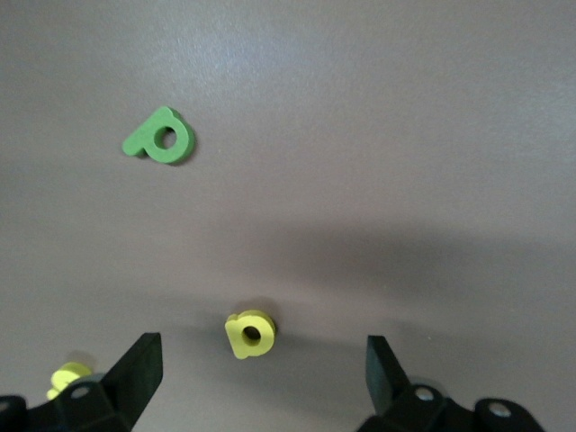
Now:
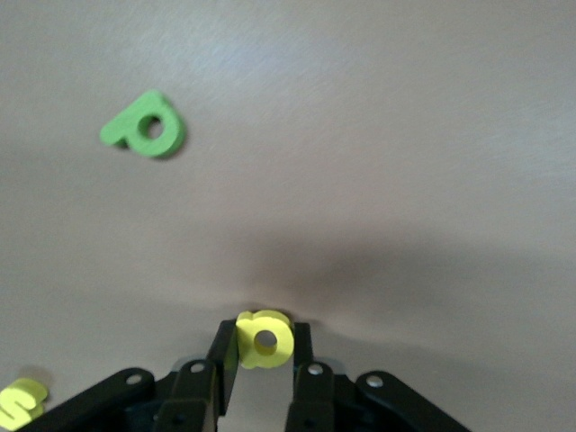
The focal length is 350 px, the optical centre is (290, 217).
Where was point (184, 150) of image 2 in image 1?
[194, 155]
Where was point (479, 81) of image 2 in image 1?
[457, 76]
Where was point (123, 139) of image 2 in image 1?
[142, 150]
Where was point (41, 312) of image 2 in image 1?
[82, 304]
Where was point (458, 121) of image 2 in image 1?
[440, 114]
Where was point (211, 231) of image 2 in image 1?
[224, 226]
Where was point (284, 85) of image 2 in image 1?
[280, 92]
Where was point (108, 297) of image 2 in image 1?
[137, 289]
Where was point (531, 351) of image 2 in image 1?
[522, 321]
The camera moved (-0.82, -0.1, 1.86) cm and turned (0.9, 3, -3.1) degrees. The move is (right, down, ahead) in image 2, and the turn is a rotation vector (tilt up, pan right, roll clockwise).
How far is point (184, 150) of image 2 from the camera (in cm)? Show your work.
Match in image 1: (194, 155)
Lens distortion: small
Corrected for the turn = (194, 155) rotated by (-0.9, -3, 3.1) degrees = (178, 154)
Shift in x = 178 - 184 = -6 px, too small to triangulate
Estimated depth ≈ 15.9 cm
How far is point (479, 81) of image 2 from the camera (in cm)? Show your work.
Match in image 1: (457, 76)
Lens distortion: small
Corrected for the turn = (457, 76) rotated by (-0.9, -3, 3.1) degrees = (441, 94)
Shift in x = 441 - 479 = -38 px
Pixels from centre = 441 - 290 = 151 px
Depth = (focal length * move right - pixels from centre * move ahead) / shift = (350 * (-0.82) - 151 * 1.86) / (-38) = (-287 - 280.86) / (-38) = -567.86 / (-38) = 14.9 cm
